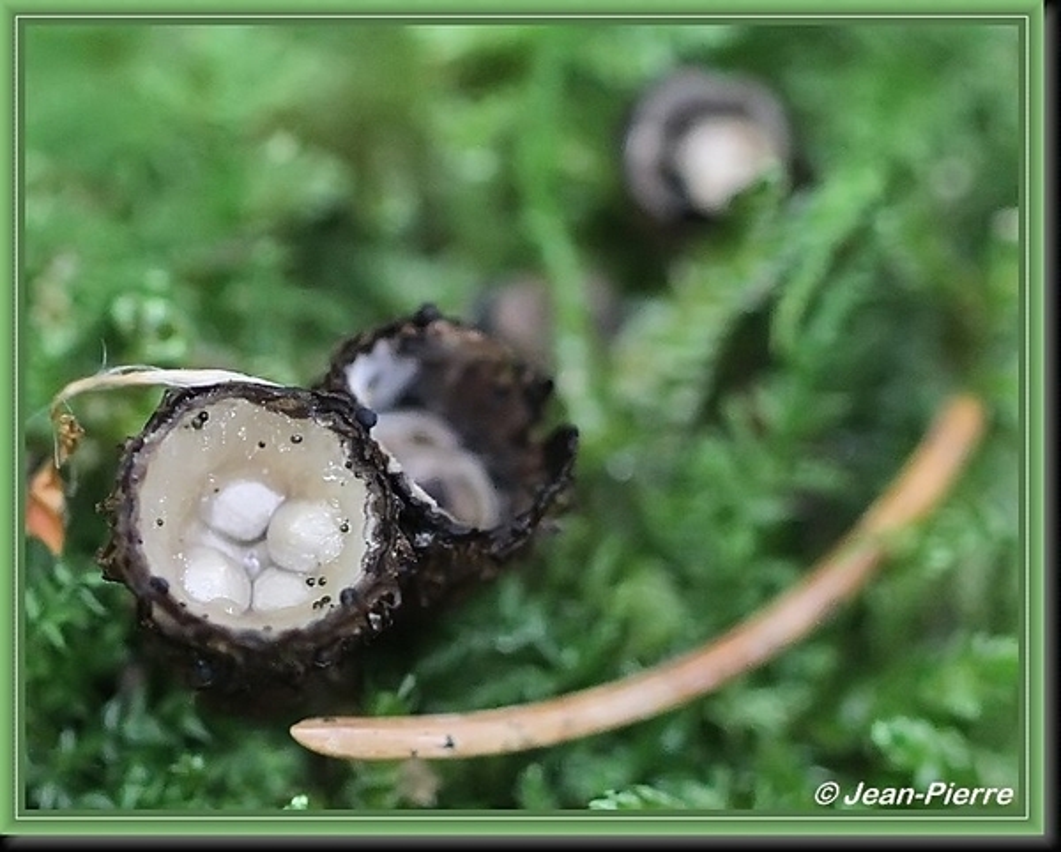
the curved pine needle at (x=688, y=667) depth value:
42 millimetres
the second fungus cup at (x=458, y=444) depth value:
40 millimetres
